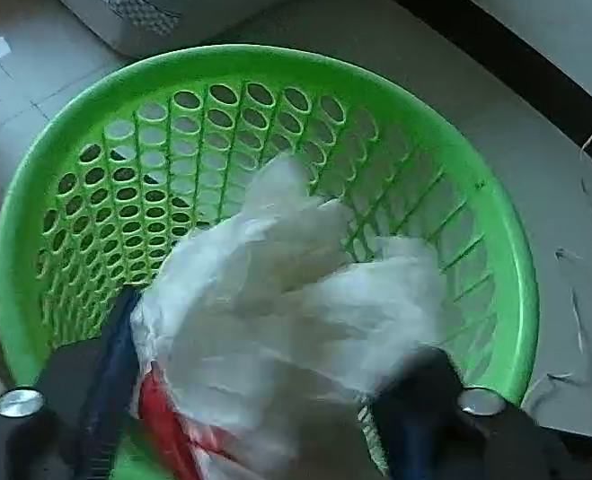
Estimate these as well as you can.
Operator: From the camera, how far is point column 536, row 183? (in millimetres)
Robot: 1219
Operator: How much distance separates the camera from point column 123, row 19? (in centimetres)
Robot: 97.4
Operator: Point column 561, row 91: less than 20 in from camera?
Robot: no
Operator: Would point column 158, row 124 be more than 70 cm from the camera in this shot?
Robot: no
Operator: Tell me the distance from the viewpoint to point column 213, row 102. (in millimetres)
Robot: 324
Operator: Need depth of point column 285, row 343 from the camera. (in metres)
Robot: 0.092
